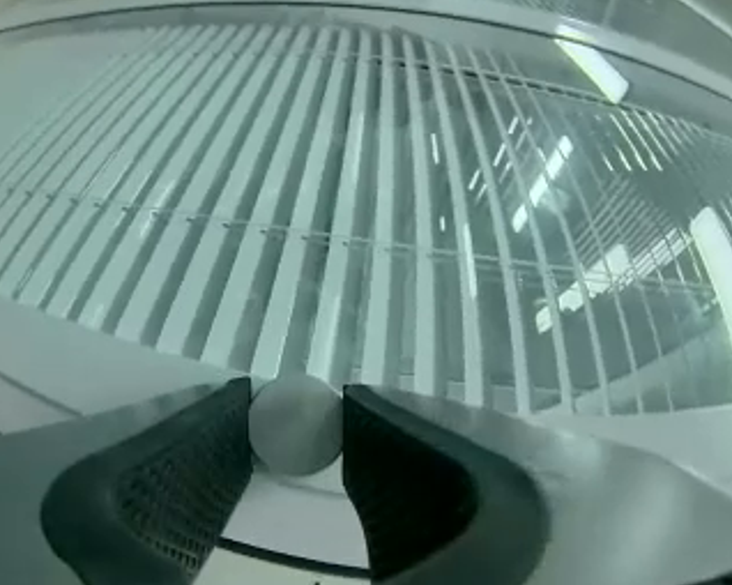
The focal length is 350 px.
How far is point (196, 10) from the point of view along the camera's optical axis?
301 millimetres

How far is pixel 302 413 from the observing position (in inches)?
4.44

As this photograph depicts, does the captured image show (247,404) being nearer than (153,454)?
No

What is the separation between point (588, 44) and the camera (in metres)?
0.328

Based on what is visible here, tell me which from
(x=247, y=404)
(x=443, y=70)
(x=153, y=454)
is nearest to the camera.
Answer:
(x=153, y=454)

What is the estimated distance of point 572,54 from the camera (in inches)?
12.48

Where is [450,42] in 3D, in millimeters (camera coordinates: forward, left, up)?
(311, -101, 257)

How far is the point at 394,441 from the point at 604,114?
35.4 centimetres

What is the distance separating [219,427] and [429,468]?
0.055 metres

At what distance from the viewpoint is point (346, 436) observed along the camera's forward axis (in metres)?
0.112

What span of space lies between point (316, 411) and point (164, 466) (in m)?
0.053

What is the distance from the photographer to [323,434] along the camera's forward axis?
0.114 m

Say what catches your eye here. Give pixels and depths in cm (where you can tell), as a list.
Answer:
- small round grey knob (293, 427): 11.2 cm
- blinds (357, 194)

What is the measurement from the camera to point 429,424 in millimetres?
87

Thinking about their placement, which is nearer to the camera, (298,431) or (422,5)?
(298,431)

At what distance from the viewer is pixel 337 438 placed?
11.4 cm

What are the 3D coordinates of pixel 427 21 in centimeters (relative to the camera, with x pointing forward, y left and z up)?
(31.5, -8.2, 29.2)

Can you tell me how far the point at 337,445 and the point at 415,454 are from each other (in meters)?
0.039
